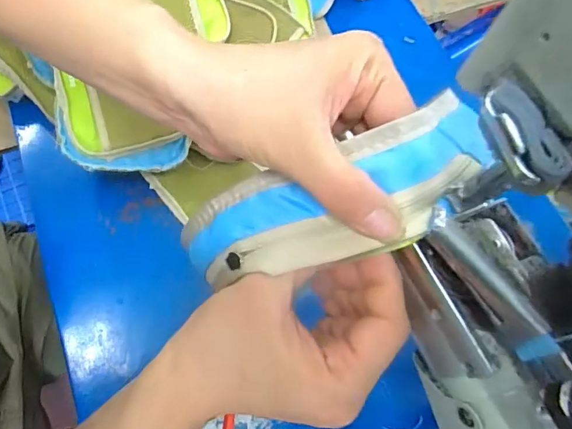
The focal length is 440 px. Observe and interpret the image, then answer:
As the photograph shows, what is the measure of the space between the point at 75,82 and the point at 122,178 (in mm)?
115

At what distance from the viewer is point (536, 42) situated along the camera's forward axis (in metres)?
0.14

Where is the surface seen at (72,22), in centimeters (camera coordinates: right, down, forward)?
(-11.5, -10.4, 22.1)

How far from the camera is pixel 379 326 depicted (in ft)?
0.71

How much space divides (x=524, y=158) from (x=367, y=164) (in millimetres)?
77

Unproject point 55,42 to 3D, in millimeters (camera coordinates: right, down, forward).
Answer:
(-136, -102, 241)

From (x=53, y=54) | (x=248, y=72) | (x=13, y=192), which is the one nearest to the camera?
(x=248, y=72)

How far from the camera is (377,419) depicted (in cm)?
44.4

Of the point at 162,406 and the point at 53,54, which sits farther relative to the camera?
the point at 53,54

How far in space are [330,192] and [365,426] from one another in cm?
31.6

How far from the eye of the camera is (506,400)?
0.701 feet

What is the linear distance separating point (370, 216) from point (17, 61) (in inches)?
17.07

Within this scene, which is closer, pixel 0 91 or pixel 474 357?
pixel 474 357

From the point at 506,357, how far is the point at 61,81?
1.427 ft

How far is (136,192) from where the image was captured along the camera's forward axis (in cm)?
48.2

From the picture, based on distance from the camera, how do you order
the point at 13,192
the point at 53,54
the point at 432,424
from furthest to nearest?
1. the point at 13,192
2. the point at 432,424
3. the point at 53,54

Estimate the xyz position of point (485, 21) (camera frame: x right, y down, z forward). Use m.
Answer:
(0.304, -0.303, 0.777)

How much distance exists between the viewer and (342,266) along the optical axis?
24.2cm

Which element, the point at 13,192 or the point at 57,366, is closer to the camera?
the point at 57,366

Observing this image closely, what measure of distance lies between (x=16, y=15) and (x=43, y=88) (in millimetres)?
239

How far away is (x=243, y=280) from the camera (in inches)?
8.82

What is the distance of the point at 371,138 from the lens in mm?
217

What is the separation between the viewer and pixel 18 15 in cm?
24.1
